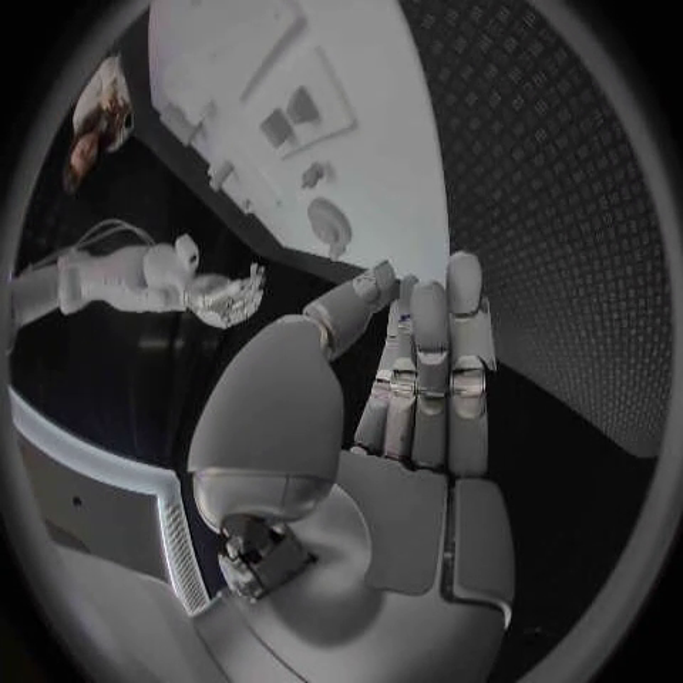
1. I want to know how far the spot at pixel (394, 218) is from the camera. Use centimetres. No need to be exact.
17
2. What's the distance to the spot at pixel (433, 177) from the camera position? Use centimetres. No need to be exact.
11
3. Which is more close to camera, the spot at pixel (259, 204) or the spot at pixel (376, 245)?
spot at pixel (376, 245)
4. At what distance from the camera does the spot at pixel (319, 138) appear? Use centimetres. No need to be exact.
12
5. Depth reading at the spot at pixel (393, 141)? Use centimetres. No need to be exact.
10
